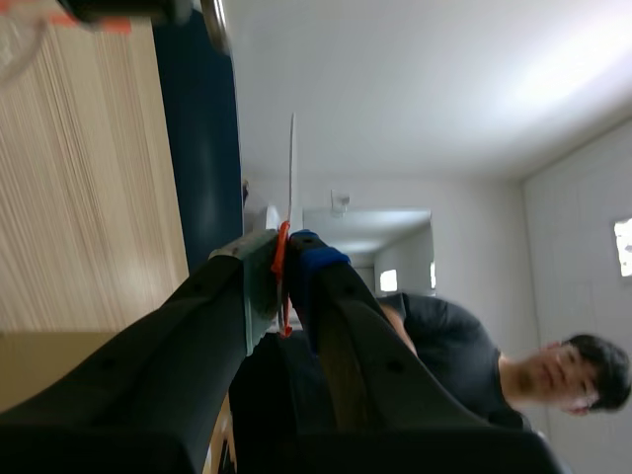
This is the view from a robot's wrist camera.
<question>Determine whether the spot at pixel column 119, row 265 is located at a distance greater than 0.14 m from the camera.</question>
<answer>Yes</answer>
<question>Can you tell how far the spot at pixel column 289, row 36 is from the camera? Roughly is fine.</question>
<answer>1.4 m</answer>
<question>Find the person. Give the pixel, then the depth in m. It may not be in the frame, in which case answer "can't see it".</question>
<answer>column 464, row 356, 1.0 m</answer>
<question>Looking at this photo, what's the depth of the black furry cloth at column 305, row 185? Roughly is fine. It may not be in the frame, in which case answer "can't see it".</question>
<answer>can't see it</answer>
